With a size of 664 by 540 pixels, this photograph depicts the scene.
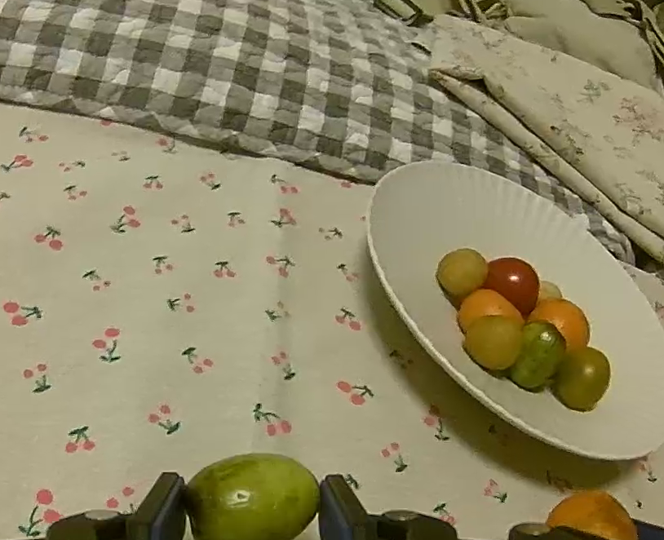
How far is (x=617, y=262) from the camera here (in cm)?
38.8

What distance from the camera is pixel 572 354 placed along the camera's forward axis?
0.976 feet

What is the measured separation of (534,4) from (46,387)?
0.71 meters

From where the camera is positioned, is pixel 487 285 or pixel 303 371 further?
pixel 487 285

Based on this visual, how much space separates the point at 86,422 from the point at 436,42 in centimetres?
40.2

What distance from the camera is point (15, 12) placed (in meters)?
0.32

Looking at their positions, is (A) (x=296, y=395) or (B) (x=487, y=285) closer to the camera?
(A) (x=296, y=395)

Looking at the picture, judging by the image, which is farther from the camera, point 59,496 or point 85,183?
point 85,183

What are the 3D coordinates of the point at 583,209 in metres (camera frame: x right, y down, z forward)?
(0.196, -0.051, 0.444)

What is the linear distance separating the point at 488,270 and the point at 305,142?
0.443ft

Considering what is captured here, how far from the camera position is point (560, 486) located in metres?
0.28

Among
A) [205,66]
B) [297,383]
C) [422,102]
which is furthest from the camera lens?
[422,102]

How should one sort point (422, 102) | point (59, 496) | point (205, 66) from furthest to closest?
point (422, 102) → point (205, 66) → point (59, 496)

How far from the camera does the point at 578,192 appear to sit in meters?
0.45

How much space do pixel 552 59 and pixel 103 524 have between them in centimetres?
60.8

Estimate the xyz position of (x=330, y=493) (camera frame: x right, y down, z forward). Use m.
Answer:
(0.000, 0.051, 0.134)

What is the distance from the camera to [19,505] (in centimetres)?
17.6

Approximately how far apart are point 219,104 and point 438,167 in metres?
0.14

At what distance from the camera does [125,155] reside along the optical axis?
1.092ft

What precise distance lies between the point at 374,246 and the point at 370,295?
4.6cm

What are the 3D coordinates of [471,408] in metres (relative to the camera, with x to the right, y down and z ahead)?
(0.071, 0.067, 0.293)

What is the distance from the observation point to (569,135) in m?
0.45

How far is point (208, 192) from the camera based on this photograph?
332mm
